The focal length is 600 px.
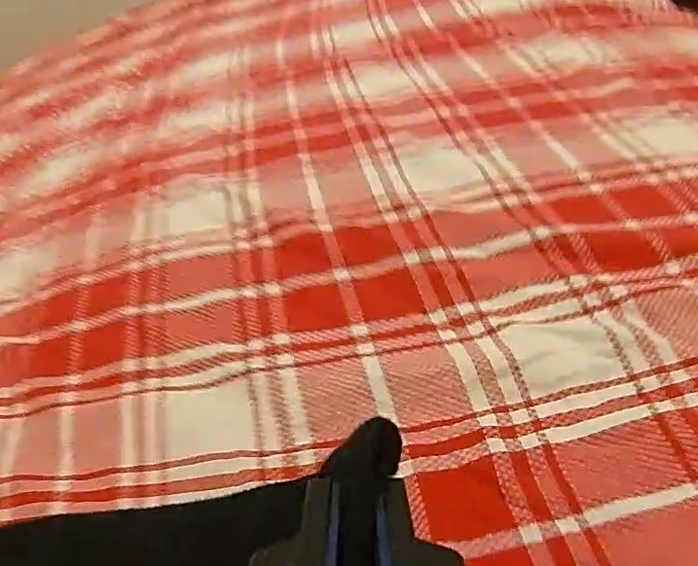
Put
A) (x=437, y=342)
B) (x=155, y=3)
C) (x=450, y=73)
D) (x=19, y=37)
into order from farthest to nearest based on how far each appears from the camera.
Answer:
(x=19, y=37), (x=155, y=3), (x=450, y=73), (x=437, y=342)

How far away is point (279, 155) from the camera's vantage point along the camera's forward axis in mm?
436

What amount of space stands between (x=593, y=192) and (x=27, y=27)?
6.919ft

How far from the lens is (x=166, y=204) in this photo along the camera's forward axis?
1.368 feet

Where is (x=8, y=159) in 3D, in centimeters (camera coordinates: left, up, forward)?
(41.0, 15.9, 63.0)

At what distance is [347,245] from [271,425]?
0.404 ft

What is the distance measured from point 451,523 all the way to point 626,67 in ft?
1.363

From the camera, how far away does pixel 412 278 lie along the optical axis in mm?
313

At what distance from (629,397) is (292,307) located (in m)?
0.175

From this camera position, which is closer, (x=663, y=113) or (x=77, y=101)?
(x=663, y=113)

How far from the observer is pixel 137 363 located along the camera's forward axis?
310mm

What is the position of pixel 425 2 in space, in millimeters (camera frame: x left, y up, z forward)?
(-91, 338, 655)

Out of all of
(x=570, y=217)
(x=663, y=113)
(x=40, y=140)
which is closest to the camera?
(x=570, y=217)

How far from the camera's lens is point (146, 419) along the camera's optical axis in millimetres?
280

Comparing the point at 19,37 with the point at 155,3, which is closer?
the point at 155,3

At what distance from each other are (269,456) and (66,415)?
0.126 m

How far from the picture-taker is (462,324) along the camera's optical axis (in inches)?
11.12

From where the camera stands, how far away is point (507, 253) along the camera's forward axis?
0.311 meters

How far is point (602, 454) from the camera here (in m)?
0.211

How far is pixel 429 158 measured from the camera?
394mm

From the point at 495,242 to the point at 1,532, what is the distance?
0.993 feet

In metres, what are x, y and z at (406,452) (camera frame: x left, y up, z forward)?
(-0.024, -0.069, 0.238)
